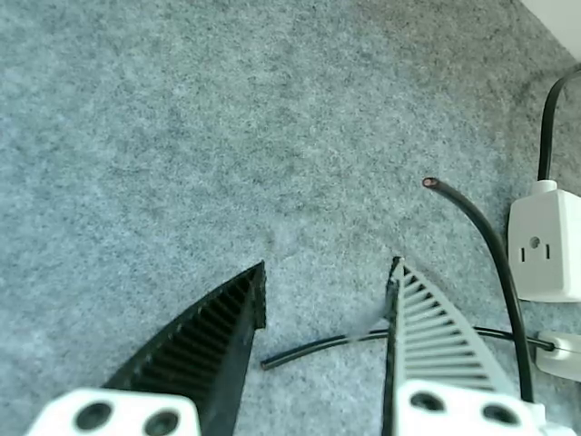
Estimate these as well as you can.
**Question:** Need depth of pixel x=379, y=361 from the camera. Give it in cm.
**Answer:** 16.1cm

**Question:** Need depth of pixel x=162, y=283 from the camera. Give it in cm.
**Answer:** 13.8cm

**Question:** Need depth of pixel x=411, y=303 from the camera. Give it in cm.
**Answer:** 11.6cm

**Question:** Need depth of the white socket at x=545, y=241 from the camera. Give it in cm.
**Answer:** 18.3cm

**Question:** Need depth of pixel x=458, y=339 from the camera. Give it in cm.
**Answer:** 10.1cm

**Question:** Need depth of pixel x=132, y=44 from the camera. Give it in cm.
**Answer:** 15.1cm

